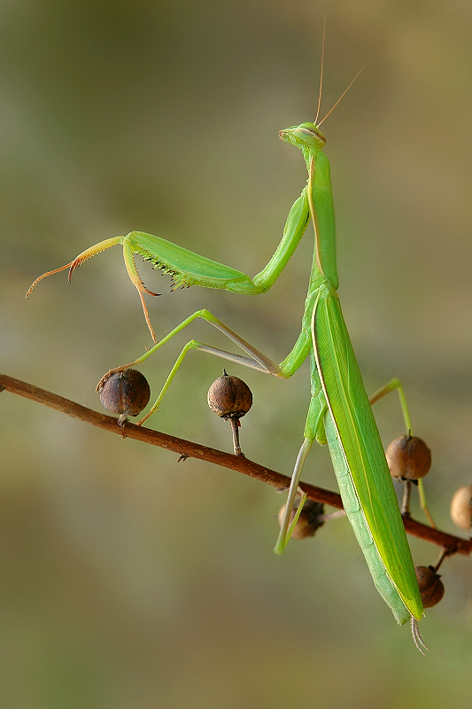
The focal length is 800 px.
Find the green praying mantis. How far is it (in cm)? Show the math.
Location: (328, 369)
Opposite edges: (279, 134), (425, 648)
Size in the image = √((425 - 279)² + (648 - 134)²) = 534 px
True size ≈ 6.7 cm
Distance = focal length × true size / size in the image = 800 × 6.7 / 534 = 10.0 cm
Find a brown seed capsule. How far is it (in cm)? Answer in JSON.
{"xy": [125, 393], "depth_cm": 8.9}
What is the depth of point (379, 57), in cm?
13.1
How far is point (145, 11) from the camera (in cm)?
11.8
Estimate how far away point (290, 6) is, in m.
0.125
